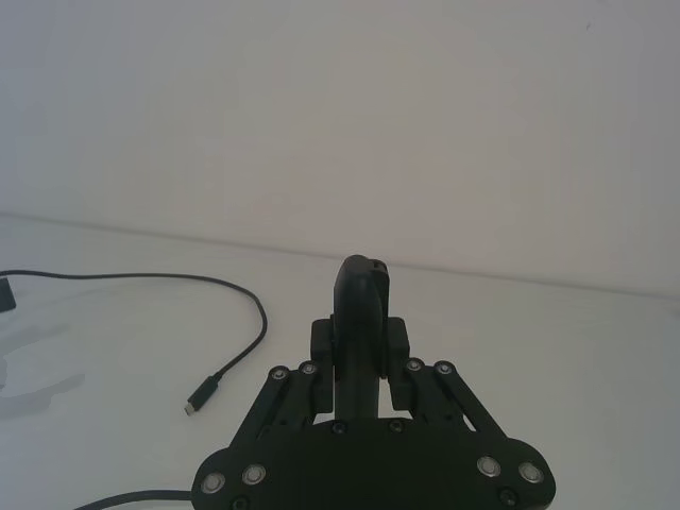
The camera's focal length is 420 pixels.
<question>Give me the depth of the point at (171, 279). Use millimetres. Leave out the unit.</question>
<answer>480</answer>
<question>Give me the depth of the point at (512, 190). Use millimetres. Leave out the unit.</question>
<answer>503</answer>
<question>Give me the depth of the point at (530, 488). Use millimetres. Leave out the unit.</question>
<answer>96</answer>
